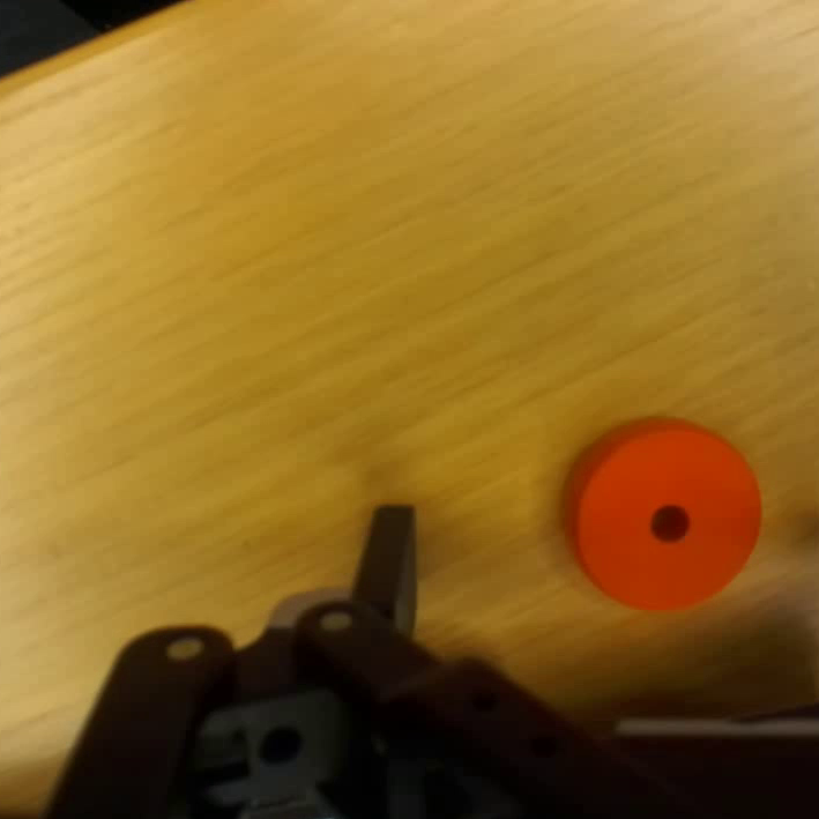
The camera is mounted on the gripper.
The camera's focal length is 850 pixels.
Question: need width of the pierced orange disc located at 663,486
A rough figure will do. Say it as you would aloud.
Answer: thirty-six millimetres

